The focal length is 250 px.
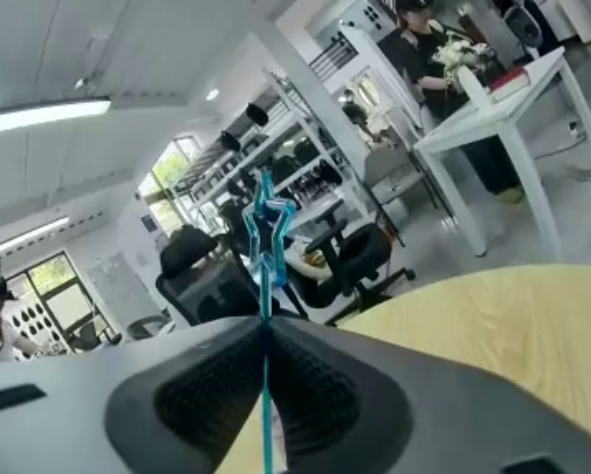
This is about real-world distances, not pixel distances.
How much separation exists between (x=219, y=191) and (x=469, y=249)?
2.511 meters

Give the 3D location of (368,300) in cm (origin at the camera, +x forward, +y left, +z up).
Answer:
(152.3, -44.4, -39.4)

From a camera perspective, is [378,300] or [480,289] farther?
[378,300]

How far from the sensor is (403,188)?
190.8cm

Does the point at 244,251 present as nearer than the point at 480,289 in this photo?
No

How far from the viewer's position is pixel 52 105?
1.234 m

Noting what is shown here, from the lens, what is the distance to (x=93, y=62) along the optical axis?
4.760ft

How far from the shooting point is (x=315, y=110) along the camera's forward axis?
7.792 ft

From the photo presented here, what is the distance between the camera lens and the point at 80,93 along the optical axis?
166.5 cm

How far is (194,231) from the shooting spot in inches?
55.21

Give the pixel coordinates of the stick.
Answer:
[267,270]

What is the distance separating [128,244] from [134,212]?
71.5 centimetres

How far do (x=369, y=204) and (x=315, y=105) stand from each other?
3.839ft

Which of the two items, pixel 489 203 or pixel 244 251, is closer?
pixel 244 251

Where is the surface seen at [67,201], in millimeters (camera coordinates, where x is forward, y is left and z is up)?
(2839, 3392, 401)

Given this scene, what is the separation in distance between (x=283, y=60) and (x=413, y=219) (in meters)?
2.145

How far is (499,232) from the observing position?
1.407 metres

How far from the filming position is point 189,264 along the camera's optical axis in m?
1.373
